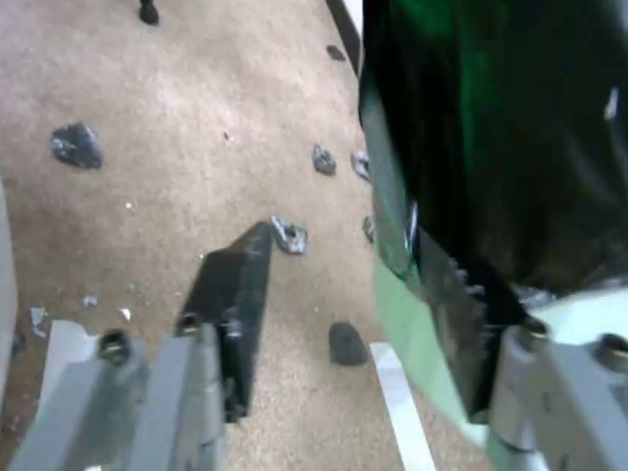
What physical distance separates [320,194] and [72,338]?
430 millimetres

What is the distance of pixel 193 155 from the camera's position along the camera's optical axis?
61.3cm

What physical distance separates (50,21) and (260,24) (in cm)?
44.1

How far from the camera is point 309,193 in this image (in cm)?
68.9

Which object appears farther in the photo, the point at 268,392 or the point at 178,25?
the point at 178,25

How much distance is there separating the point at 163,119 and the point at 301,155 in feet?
0.829

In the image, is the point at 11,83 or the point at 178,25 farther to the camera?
the point at 178,25

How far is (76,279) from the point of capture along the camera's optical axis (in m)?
0.436

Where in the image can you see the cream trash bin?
(410, 322)

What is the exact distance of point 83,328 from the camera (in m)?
0.411

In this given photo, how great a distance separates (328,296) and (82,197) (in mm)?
363

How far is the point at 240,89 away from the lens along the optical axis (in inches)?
29.49

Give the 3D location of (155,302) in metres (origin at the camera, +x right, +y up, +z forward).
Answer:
(-0.198, -0.063, 0.464)

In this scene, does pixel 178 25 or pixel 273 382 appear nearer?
pixel 273 382

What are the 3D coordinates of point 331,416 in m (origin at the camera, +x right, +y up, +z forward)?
(0.023, -0.183, 0.500)

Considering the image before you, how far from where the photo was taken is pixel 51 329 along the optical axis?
39.4 centimetres

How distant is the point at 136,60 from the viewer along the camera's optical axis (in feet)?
2.170

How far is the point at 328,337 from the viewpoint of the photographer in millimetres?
557
